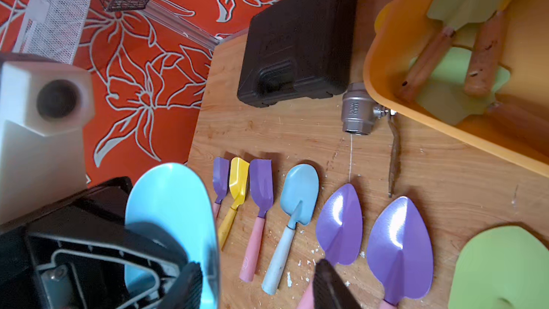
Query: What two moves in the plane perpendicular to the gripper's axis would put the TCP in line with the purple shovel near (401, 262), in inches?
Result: right: 6.4 inches and down: 6.5 inches
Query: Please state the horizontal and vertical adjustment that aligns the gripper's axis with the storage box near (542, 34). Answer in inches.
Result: right: 10.8 inches and up: 2.3 inches
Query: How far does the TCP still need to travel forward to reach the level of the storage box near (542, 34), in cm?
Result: 19.6 centimetres
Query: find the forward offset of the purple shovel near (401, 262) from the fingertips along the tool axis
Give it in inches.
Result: 5.2 inches
